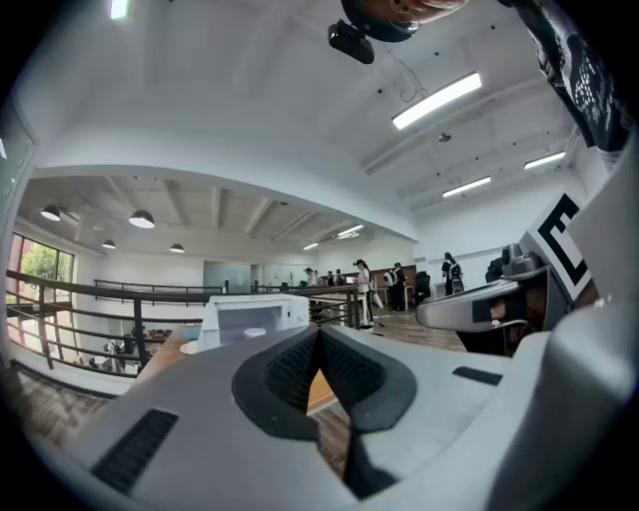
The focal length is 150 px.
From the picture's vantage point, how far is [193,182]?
122.1 centimetres

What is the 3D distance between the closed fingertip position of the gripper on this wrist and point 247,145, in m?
2.143

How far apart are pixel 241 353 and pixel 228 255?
5701 mm

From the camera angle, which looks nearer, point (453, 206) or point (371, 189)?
point (371, 189)

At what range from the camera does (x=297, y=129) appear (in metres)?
2.007

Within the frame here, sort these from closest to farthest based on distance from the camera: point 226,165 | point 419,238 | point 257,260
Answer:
1. point 226,165
2. point 419,238
3. point 257,260

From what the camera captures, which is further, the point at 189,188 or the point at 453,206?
the point at 453,206

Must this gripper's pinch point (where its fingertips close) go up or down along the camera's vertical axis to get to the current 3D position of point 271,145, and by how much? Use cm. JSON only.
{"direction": "up", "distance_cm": 150.2}

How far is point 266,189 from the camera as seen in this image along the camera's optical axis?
1.596 metres

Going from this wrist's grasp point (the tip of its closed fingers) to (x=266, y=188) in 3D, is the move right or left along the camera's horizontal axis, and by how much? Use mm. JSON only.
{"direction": "left", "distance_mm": 598}

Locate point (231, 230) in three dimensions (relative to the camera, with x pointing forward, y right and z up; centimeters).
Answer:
(504.0, -318.1, 86.2)

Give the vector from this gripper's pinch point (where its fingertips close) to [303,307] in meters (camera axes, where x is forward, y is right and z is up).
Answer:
(0.572, -0.079, -0.203)

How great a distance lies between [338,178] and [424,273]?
395.0cm

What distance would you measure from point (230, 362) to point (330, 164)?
2.790 meters

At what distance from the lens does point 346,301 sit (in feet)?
7.274

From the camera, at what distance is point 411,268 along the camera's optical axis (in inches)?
175.73

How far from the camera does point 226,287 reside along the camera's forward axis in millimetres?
4698

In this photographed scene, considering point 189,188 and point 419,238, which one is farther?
point 419,238

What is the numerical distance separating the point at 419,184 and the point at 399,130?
188.4 cm

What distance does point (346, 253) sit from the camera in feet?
18.333

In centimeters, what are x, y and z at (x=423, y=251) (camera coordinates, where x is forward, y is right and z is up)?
(422.9, 336.5, 8.1)

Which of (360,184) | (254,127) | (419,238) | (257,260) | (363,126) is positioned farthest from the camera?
(257,260)

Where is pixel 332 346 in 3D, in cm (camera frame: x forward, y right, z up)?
(8.7, 0.9, -5.9)

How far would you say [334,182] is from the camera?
2326mm

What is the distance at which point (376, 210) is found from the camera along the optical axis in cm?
297.7

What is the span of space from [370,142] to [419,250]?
11.796 ft

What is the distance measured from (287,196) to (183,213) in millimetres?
4198
